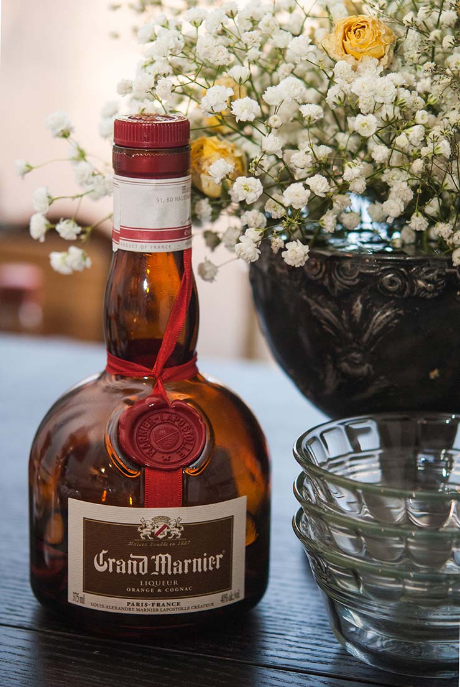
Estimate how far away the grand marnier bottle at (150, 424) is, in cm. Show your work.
Edges: (150, 115), (150, 630)
Real size: about 20.9 cm
Apparent size = 630 - 115 = 515 px
Focal length: about 1690 px
Distance from the camera = focal length * real size / apparent size = 1690 * 20.9 / 515 = 68.6 cm
